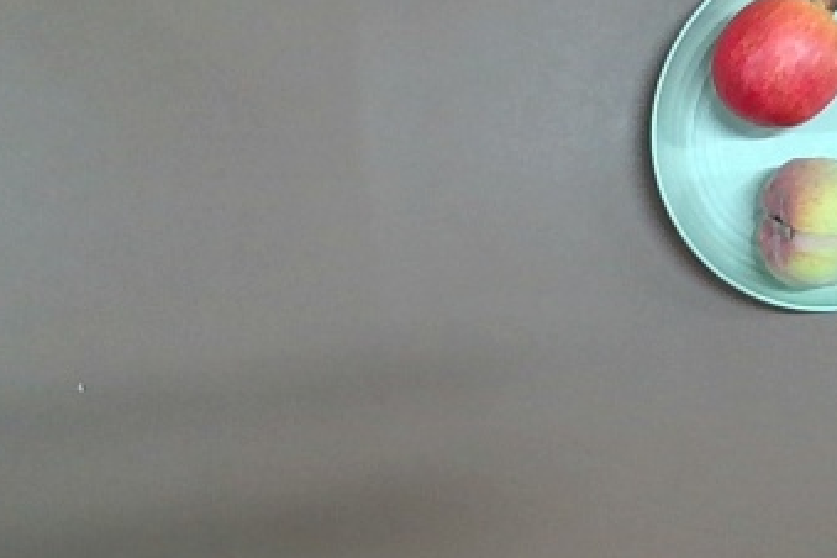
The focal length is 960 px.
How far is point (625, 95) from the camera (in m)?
0.615
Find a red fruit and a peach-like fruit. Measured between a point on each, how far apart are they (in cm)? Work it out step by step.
Red fruit: pixel (783, 55), depth ≈ 54.4 cm
Peach-like fruit: pixel (823, 211), depth ≈ 55.8 cm
Gap in the image plane ≈ 9.1 cm
Depth gap = 55.8 - 54.4 = 1.4 cm
Straight-line distance = √(gap in the image plane² + depth gap²) = √(9.1² + 1.4²) = 9.2 cm
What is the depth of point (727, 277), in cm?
61.3
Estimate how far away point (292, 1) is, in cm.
60.3
